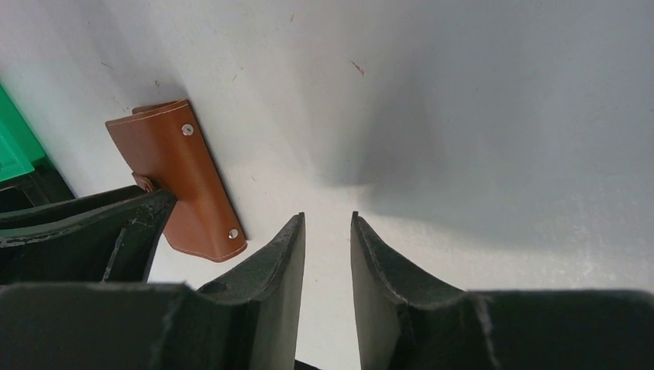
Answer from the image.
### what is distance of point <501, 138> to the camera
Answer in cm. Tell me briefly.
Approximately 10.6cm.

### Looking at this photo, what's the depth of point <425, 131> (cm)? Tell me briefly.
12.0cm.

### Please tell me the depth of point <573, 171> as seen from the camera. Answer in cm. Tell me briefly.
Roughly 9.9cm from the viewpoint.

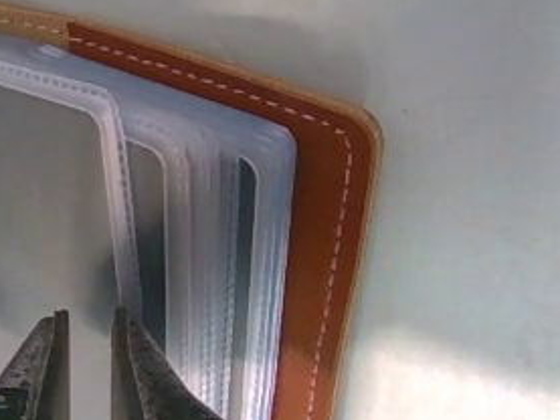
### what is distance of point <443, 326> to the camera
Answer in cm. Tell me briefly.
Approximately 13.9cm.

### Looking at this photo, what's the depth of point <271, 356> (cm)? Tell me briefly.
14.7cm.

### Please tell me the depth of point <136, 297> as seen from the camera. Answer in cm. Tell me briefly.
Roughly 14.4cm from the viewpoint.

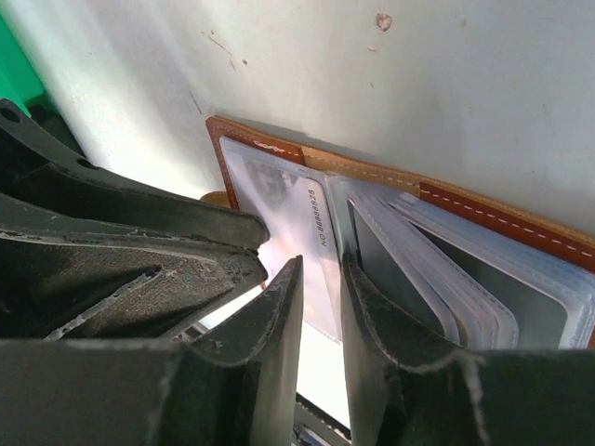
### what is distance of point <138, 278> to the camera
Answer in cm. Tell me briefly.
Approximately 14.0cm.

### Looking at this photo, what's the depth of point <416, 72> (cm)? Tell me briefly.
8.8cm.

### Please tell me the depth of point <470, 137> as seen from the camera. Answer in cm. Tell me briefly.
Roughly 8.7cm from the viewpoint.

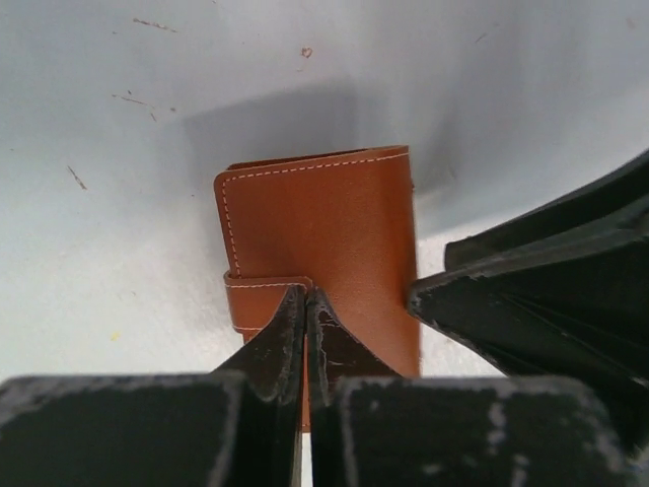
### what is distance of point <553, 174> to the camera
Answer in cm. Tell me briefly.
Approximately 21.3cm.

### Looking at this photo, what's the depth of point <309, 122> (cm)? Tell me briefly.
18.2cm.

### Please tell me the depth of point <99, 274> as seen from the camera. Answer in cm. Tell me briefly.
Roughly 18.8cm from the viewpoint.

